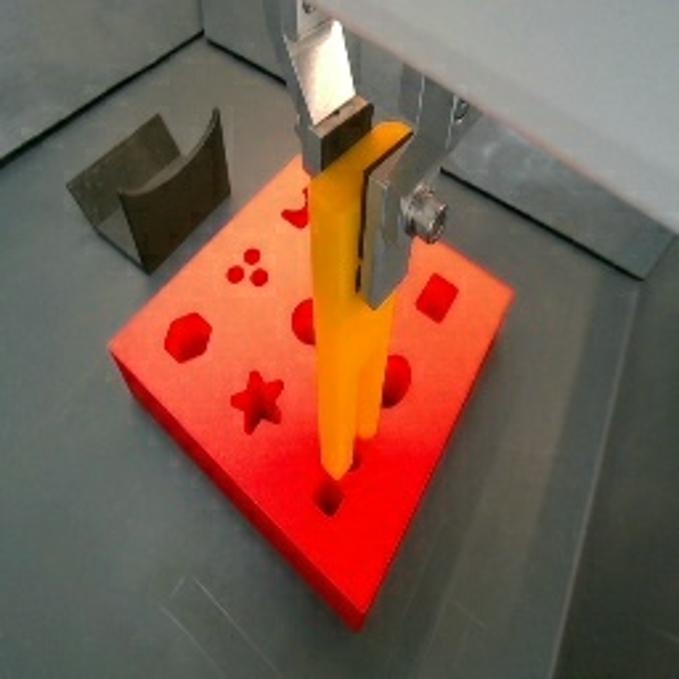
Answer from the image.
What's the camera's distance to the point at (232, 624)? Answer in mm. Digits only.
269
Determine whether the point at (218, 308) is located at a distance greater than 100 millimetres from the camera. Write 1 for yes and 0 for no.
1
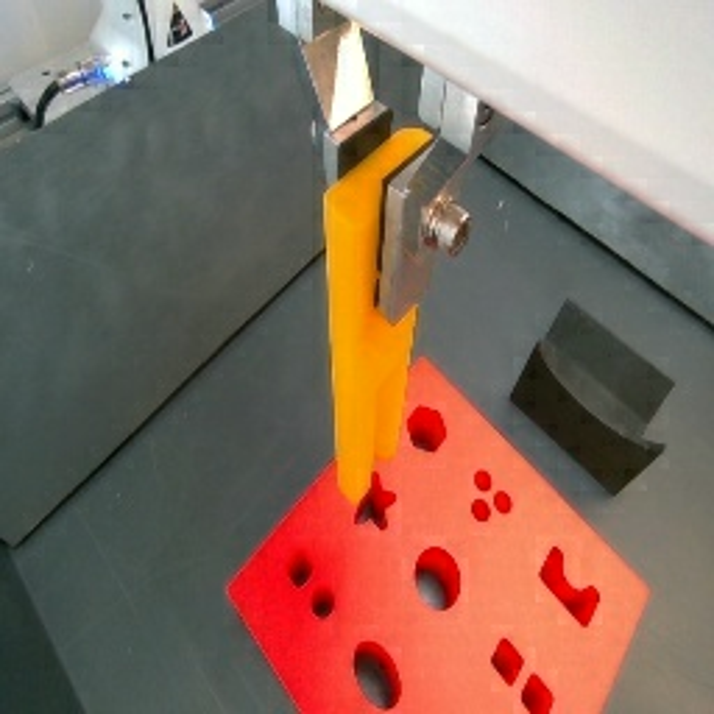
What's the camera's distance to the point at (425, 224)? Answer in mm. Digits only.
118
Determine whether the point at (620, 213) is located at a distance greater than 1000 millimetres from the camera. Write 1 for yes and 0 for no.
0
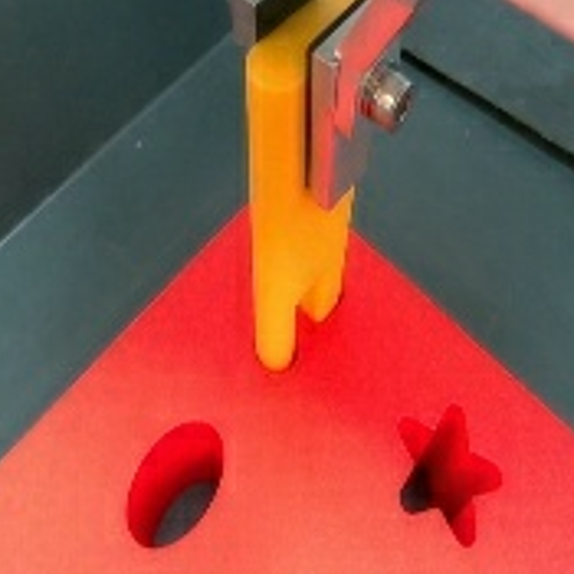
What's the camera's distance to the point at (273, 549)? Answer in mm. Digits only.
166
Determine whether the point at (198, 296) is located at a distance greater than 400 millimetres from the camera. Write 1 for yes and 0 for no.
0
